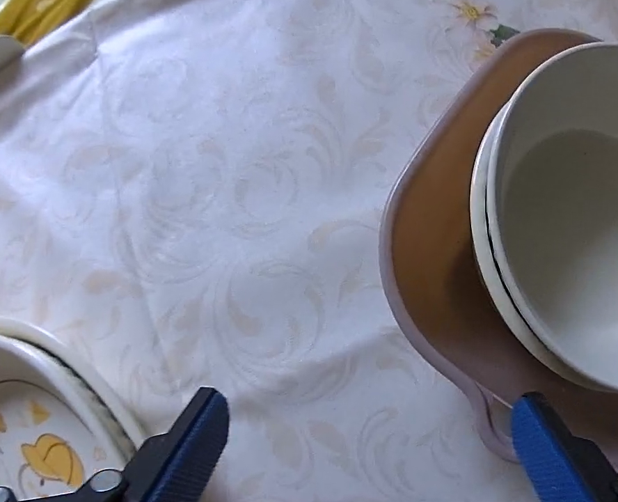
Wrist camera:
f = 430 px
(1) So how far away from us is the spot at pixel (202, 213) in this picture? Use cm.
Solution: ~20.2 centimeters
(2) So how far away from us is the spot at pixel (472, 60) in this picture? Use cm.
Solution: ~20.0 centimeters
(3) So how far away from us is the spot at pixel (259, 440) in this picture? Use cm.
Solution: ~17.7 centimeters
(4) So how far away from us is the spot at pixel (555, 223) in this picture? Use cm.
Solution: ~13.6 centimeters
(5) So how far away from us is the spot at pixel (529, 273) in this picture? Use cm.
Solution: ~13.5 centimeters
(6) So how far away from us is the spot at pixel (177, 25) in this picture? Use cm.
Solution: ~22.7 centimeters
